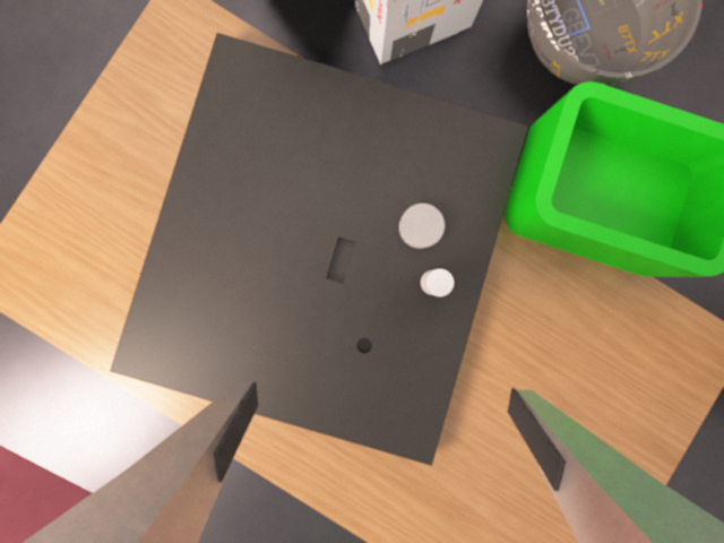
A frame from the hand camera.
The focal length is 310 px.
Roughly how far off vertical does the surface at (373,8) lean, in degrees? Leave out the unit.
0
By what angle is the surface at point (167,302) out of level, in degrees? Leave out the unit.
0
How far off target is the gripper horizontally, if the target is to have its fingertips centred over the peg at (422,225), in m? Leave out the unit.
0.077
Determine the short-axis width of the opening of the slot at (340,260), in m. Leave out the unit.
0.010
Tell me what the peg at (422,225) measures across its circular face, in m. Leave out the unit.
0.023
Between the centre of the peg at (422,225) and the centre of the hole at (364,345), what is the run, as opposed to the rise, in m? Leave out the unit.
0.072
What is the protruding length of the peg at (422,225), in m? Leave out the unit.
0.006
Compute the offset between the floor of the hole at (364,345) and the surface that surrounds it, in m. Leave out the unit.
0.005
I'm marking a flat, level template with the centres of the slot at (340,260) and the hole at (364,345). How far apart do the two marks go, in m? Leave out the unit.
0.048
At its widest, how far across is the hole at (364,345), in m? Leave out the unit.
0.008
